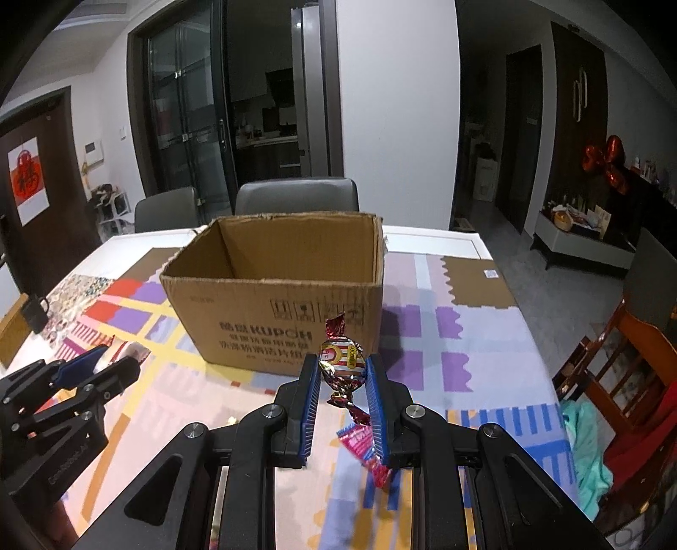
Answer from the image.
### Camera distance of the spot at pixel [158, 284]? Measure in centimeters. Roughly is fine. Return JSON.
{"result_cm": 49}

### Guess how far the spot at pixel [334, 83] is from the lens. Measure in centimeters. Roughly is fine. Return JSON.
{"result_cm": 98}

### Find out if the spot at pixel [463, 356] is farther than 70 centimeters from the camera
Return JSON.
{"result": false}

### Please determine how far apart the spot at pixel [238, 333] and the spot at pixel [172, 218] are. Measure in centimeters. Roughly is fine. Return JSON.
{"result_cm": 85}

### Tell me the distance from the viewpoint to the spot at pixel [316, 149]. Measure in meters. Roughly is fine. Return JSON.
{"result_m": 1.38}

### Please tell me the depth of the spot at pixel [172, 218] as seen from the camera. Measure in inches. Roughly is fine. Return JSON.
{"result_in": 32}

